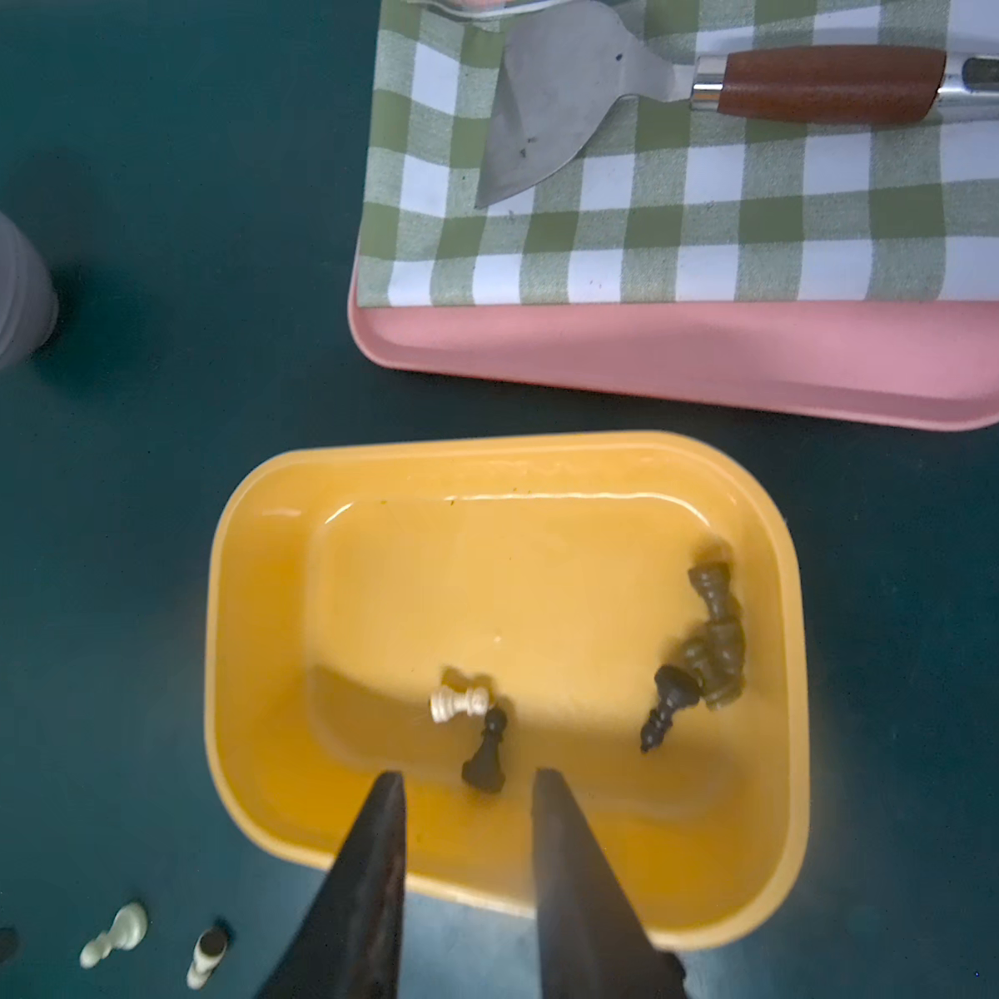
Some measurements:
What's the camera's distance to the storage box? Answer in a sentence.
The scene depth at the storage box is 27.4 centimeters.

At what distance from the camera does the pink tray appear? Answer in a sentence.
From the look of it, the pink tray is 25.4 centimeters from the camera.

What's the biggest dimension of the storage box? Answer in a sentence.
Taking its longest dimension, the storage box measures about 24.4 centimeters.

